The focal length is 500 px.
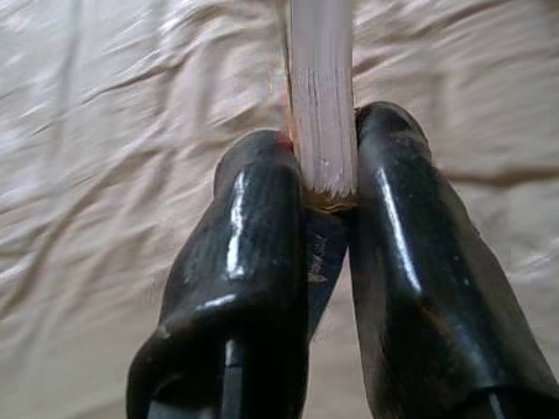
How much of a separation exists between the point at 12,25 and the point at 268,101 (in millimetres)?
532

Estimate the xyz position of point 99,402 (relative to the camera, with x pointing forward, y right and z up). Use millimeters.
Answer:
(406, -145, -155)

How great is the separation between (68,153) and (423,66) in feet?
1.338

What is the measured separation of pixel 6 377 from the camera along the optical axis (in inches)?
17.79

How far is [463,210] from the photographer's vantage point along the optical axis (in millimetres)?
69

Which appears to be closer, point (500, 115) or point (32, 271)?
point (500, 115)

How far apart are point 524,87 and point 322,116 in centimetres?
39.4

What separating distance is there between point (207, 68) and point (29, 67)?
309 mm

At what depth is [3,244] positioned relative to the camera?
0.543m

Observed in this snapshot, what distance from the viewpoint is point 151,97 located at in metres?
0.583

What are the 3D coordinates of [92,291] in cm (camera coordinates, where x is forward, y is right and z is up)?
(46.7, -17.4, -7.6)

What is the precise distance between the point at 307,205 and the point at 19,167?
61.4cm

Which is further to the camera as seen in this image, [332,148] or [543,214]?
[543,214]

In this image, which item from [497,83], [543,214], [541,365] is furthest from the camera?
[497,83]

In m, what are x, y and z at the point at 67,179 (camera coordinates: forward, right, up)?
(0.561, -0.237, 0.033)

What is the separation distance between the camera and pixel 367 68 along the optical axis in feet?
1.584

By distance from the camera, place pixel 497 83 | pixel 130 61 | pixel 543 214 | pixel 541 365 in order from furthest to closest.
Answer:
pixel 130 61 → pixel 497 83 → pixel 543 214 → pixel 541 365

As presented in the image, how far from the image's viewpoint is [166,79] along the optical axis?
58.9cm

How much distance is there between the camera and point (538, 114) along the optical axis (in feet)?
1.266

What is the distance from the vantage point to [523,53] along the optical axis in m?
0.423

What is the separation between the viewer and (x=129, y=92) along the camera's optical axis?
0.603m

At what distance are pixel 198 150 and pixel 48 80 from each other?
1.003 ft

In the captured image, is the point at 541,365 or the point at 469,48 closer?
the point at 541,365
